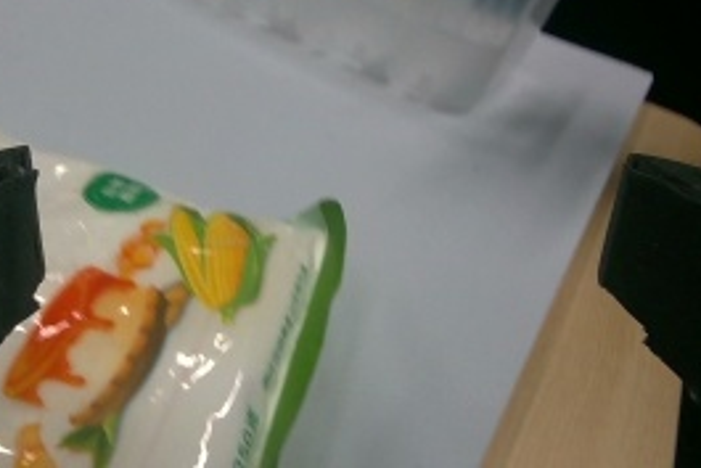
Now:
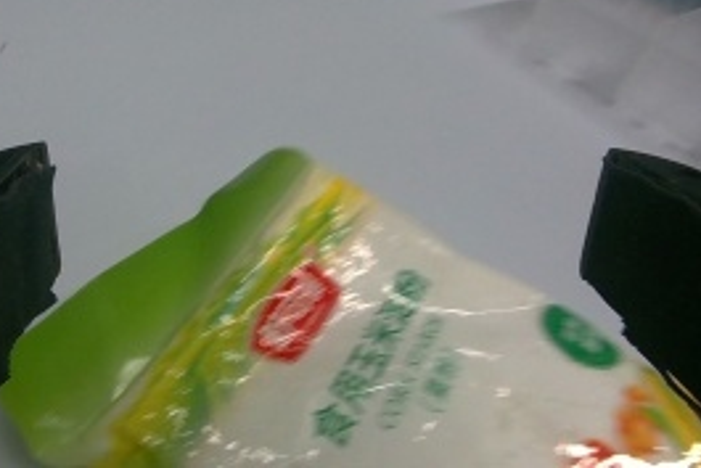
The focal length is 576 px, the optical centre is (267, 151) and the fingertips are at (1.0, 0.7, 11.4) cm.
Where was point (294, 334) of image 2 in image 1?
out of view
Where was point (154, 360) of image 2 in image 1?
out of view
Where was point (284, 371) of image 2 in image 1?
out of view
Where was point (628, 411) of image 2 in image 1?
[136, 239]
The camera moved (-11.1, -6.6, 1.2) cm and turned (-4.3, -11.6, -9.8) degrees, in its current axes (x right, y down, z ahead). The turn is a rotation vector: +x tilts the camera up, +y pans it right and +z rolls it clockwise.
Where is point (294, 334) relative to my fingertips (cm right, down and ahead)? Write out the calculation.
Match in image 1: out of view, so can't triangulate
Depth: about 17.7 cm
Right of the camera = (x - centre x) * depth / focal length = (294 - 267) * 17.7 / 576 = 0.8 cm
Down from the camera = (y - centre y) * depth / focal length = (334 - 151) * 17.7 / 576 = 5.6 cm
From the fingertips = (right, down, depth) - fingertips = (0.8, 5.6, 17.7) - (1.0, 0.7, 11.4) = (-0.2, 4.9, 6.3) cm
Is that point where the fingertips would close? no
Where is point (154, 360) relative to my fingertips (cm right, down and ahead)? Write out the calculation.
Match in image 1: out of view, so can't triangulate
Depth: about 16.5 cm
Right of the camera = (x - centre x) * depth / focal length = (154 - 267) * 16.5 / 576 = -3.2 cm
Down from the camera = (y - centre y) * depth / focal length = (360 - 151) * 16.5 / 576 = 6.0 cm
From the fingertips = (right, down, depth) - fingertips = (-3.2, 6.0, 16.5) - (1.0, 0.7, 11.4) = (-4.2, 5.3, 5.1) cm
Is that point where the fingertips would close? no
